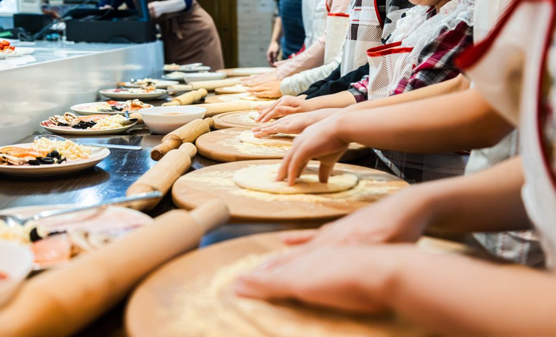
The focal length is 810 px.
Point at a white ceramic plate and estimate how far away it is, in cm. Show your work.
Location: (83, 131)
Edges: (40, 126), (134, 126)
Size in pixels = 134 − 40 = 94 px
Physical size ≈ 18.7 cm
Depth = focal length × physical size ÷ size in pixels = 810 × 18.7 ÷ 94 = 161.1 cm
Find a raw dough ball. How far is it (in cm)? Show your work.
Location: (281, 187)
Edges: (233, 177), (354, 185)
Size in pixels = √((354 − 233)² + (185 − 177)²) = 121 px
Physical size ≈ 18.2 cm
Depth = focal length × physical size ÷ size in pixels = 810 × 18.2 ÷ 121 = 121.8 cm
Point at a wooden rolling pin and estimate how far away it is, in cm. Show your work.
Location: (232, 107)
Edges: (193, 106), (273, 102)
Size in pixels = √((273 − 193)² + (106 − 102)²) = 80 px
Physical size ≈ 18.8 cm
Depth = focal length × physical size ÷ size in pixels = 810 × 18.8 ÷ 80 = 190.3 cm
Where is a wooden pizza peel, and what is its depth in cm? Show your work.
Location: (282, 203)
Edges: (171, 193), (405, 186)
Size in pixels = √((405 − 171)² + (193 − 186)²) = 234 px
Physical size ≈ 33.7 cm
Depth = focal length × physical size ÷ size in pixels = 810 × 33.7 ÷ 234 = 116.7 cm
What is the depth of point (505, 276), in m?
0.843
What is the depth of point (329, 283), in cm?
85.3
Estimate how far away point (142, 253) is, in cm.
92.7
